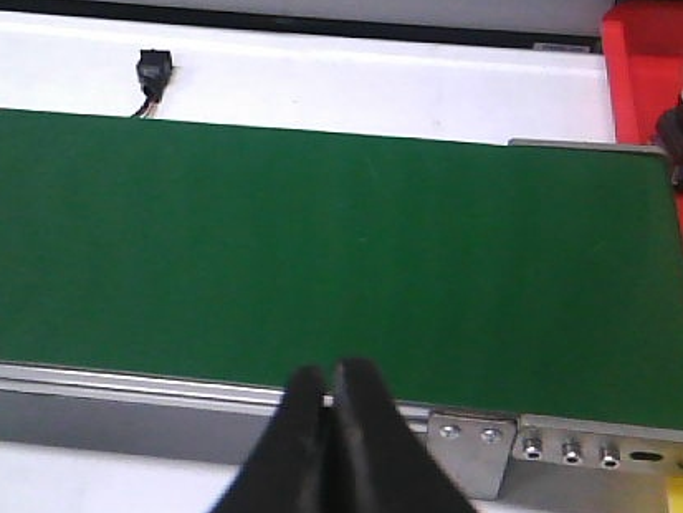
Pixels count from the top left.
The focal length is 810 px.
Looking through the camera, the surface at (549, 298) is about 0.347 m away.
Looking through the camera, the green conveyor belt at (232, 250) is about 0.364 m away.
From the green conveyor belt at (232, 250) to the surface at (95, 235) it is 0.064 m.
